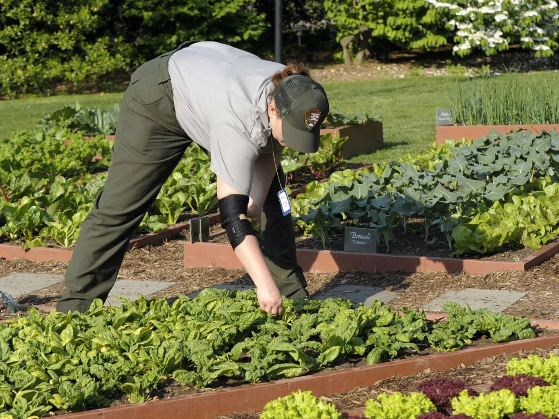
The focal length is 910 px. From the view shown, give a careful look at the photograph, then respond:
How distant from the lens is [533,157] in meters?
6.89

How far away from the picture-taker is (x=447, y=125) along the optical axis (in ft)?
30.4

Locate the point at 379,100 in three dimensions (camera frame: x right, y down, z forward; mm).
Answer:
(1582, -1712, 14292)

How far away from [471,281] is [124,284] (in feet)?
6.89

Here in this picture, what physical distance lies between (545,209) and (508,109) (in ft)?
11.0

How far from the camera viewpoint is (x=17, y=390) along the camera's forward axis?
3333 millimetres

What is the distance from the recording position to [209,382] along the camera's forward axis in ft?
11.5

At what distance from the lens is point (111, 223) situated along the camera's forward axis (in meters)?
4.31

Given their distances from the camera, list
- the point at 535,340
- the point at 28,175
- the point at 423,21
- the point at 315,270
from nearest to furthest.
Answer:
1. the point at 535,340
2. the point at 315,270
3. the point at 28,175
4. the point at 423,21

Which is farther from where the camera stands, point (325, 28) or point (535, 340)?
point (325, 28)

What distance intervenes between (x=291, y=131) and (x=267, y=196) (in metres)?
0.97

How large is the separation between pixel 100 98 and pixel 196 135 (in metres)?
12.8

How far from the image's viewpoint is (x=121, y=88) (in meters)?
18.4

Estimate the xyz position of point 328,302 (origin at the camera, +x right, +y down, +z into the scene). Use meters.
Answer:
(0.22, 0.42, 4.08)

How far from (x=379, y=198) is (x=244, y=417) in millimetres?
2909

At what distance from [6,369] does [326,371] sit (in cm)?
122

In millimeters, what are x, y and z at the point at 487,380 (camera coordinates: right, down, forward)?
(829, 684, 3605)

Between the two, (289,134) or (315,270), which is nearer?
(289,134)

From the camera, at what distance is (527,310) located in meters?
4.62

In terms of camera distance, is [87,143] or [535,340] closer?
[535,340]

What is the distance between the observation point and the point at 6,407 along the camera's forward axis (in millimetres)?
3313

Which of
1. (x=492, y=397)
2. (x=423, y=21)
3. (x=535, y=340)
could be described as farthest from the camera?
(x=423, y=21)

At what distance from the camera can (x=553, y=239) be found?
578cm
